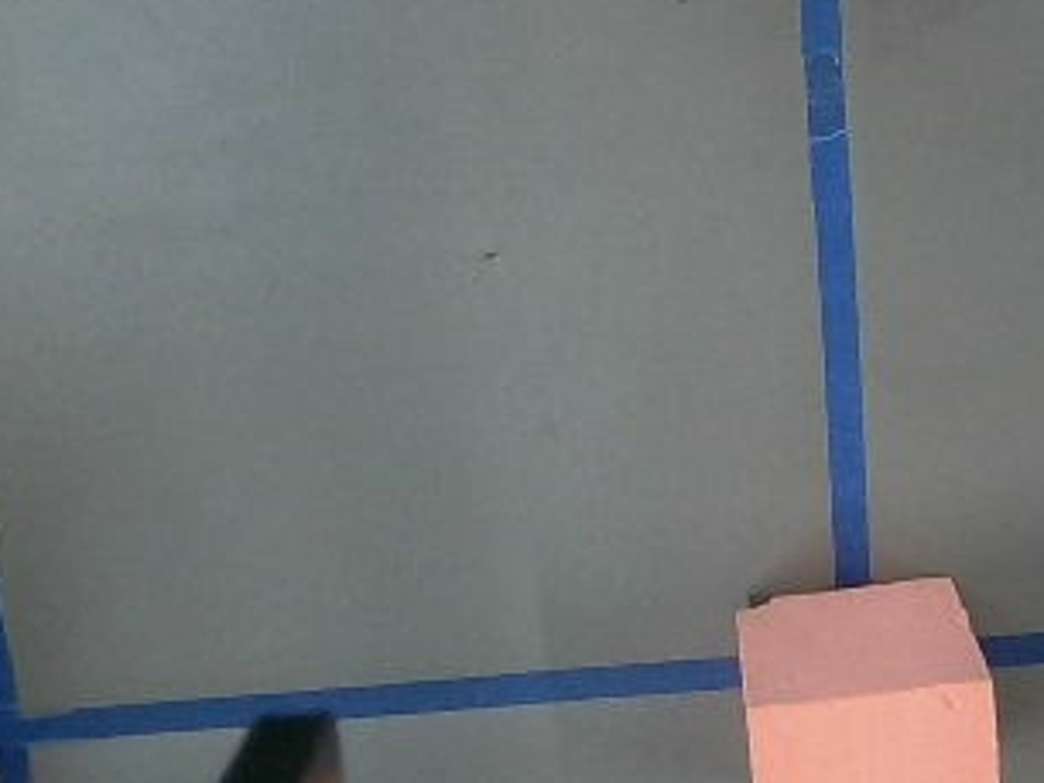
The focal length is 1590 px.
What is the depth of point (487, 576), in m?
0.449
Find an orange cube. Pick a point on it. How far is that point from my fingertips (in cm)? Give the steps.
Where the fingertips would meet: at (815, 740), depth ≈ 16.0 cm
Orange cube: at (871, 695), depth ≈ 39.3 cm
Ahead = object depth - fingertip depth = 39.3 - 16.0 = 23.3 cm
Right of the fingertips ≈ 3.1 cm
Down from the fingertips ≈ 7.3 cm
Straight-line distance = sqrt(ahead^2 + right^2 + down^2) = sqrt(23.3^2 + 3.1^2 + 7.3^2) = 24.6 cm
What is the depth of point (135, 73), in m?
0.416
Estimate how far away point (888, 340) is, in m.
0.436
